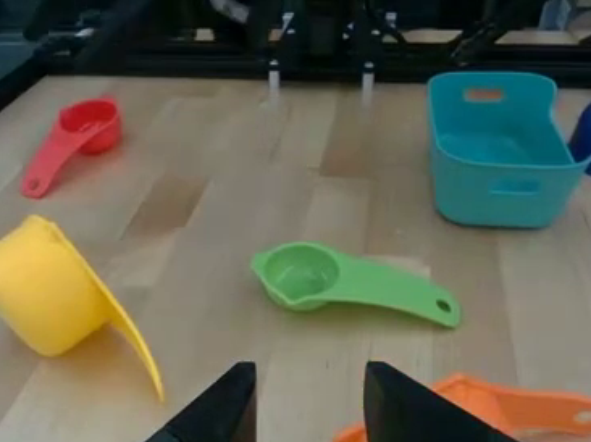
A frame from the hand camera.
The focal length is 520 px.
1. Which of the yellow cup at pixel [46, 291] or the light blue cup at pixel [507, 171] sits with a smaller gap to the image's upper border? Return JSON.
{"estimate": "the light blue cup"}
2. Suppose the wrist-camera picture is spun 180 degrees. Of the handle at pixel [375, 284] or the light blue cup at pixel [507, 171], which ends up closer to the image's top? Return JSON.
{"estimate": "the handle"}
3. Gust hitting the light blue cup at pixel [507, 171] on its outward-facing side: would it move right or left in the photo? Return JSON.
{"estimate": "left"}
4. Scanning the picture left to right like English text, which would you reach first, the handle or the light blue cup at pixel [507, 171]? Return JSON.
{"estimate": "the handle"}
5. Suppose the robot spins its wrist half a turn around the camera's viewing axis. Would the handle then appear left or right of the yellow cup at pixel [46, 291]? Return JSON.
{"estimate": "left"}
